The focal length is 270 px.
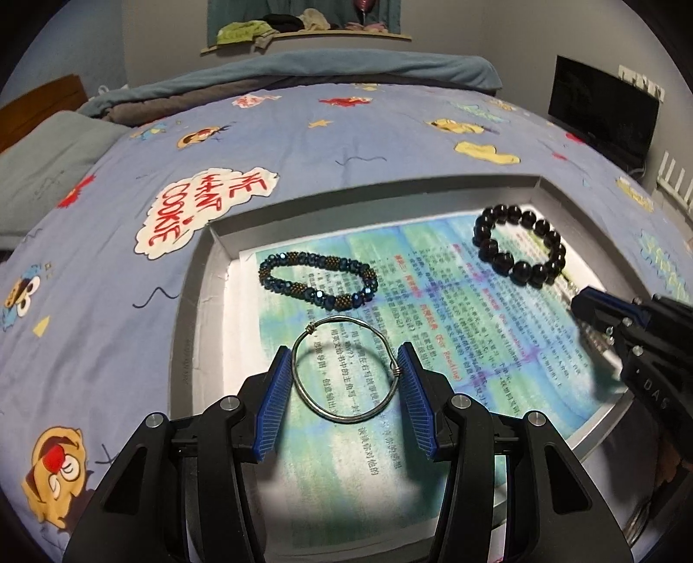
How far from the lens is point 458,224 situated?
0.630 ft

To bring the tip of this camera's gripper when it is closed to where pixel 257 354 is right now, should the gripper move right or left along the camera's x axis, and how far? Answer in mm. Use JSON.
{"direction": "left", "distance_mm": 46}

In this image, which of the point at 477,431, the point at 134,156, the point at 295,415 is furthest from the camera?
the point at 134,156

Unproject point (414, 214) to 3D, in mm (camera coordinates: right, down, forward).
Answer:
(52, -55, 194)

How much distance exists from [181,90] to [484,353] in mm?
1121

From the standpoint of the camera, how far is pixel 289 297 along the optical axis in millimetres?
155

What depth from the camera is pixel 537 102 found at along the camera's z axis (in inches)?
44.19

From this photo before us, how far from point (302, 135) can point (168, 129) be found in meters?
0.46

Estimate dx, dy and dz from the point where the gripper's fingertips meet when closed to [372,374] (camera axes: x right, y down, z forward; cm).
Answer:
(1.2, 0.7, -0.9)

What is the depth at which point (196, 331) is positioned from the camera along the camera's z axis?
0.12m

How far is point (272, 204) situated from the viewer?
0.17 metres

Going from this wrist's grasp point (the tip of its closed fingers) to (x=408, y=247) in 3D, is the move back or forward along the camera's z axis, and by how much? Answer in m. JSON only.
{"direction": "forward", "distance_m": 0.047}

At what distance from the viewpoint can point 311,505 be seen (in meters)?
0.08

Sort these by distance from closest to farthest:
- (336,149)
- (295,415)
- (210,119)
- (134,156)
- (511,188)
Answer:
(295,415) < (511,188) < (336,149) < (134,156) < (210,119)

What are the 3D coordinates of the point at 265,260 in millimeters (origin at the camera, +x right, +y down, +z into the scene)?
(-53, -17, 170)

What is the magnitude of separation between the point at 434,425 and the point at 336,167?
25.9cm

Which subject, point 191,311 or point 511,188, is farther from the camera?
point 511,188

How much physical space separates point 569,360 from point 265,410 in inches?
6.40

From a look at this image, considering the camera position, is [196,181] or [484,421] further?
[196,181]

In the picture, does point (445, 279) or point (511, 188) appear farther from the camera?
point (511, 188)

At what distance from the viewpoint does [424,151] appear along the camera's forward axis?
29.5 centimetres

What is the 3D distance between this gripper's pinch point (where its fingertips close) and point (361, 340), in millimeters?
11

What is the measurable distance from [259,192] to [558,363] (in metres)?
0.27

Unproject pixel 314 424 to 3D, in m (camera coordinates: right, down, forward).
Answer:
(-0.014, 0.061, 0.106)

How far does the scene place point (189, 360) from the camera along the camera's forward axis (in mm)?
105

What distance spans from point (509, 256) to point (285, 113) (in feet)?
1.70

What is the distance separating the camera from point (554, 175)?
278 mm
